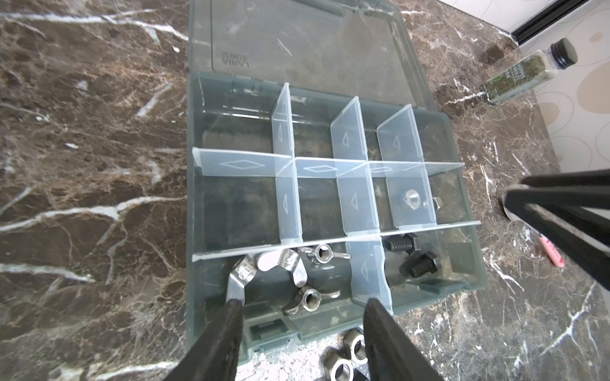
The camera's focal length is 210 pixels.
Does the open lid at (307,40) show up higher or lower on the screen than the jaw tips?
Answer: higher
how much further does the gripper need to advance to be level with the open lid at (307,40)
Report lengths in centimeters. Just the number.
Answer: 26.8
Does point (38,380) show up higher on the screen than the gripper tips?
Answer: no
